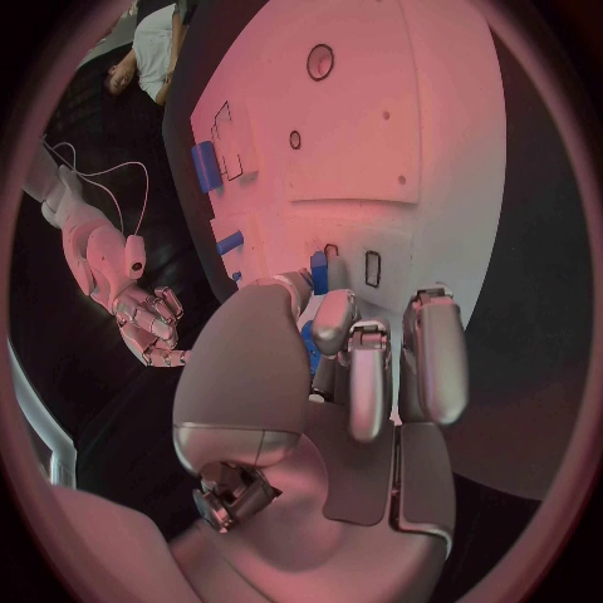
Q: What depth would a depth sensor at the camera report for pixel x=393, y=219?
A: 99 millimetres.
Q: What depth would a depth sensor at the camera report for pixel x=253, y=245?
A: 216 millimetres.
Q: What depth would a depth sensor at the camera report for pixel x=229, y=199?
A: 227 millimetres.
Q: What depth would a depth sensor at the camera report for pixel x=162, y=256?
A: 928 millimetres.
